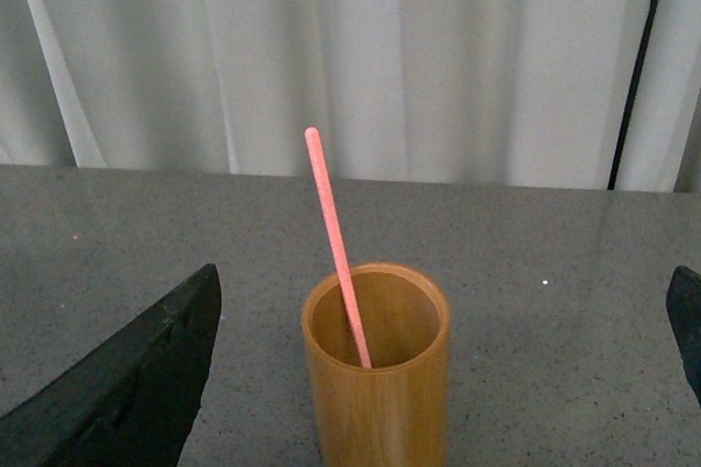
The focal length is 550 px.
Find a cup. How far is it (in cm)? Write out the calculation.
Location: (383, 414)
Edges: (309, 370), (447, 370)
Apparent size = 447 - 309 = 138 px
Physical size ≈ 7.1 cm
Depth = focal length * physical size / apparent size = 550 * 7.1 / 138 = 28.3 cm
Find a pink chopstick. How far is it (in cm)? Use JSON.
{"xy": [313, 138], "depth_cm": 30.5}
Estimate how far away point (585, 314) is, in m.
0.457
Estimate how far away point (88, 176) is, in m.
0.656
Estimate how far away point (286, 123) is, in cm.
62.5
